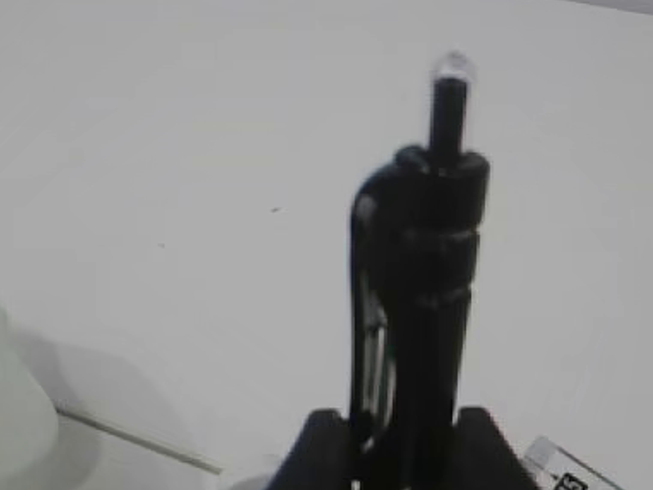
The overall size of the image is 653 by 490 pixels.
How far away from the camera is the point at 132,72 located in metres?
0.62

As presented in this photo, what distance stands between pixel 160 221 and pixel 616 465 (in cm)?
27.0

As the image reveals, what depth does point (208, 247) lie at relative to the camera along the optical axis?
0.45 metres

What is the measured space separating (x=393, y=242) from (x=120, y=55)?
58.8 centimetres

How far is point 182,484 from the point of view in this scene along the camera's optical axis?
1.070ft

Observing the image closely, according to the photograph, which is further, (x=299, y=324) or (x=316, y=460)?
(x=299, y=324)

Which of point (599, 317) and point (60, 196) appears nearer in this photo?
point (599, 317)

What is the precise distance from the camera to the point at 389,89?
0.60 metres

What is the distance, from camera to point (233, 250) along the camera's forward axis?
0.45 m

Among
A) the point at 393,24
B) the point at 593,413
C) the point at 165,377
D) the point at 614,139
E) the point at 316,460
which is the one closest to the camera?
the point at 316,460

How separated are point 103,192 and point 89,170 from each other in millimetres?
27

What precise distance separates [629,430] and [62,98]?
0.43 metres

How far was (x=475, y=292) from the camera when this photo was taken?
41.4 cm

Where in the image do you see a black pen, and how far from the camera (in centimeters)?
(431, 256), 9.9 centimeters

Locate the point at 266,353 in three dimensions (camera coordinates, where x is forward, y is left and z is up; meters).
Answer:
(0.383, 0.027, -0.049)

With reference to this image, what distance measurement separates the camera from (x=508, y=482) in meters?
0.09

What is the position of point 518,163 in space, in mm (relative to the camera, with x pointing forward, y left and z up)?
(512, -118, 50)

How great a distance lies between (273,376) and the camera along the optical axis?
371 mm
